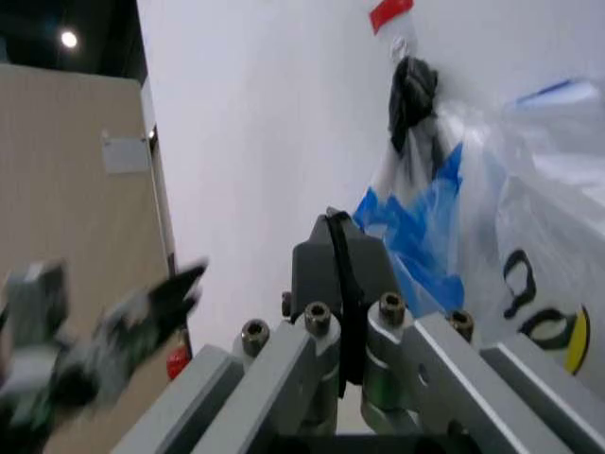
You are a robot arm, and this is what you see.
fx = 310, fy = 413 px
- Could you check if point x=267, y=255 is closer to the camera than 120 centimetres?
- yes
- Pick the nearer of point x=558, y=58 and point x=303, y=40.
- Going with point x=558, y=58.
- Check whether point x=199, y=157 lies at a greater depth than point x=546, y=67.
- yes
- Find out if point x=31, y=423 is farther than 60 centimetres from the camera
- no
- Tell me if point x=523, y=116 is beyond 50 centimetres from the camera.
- no
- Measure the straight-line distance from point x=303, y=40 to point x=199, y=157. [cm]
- Looks like 39.4 centimetres.
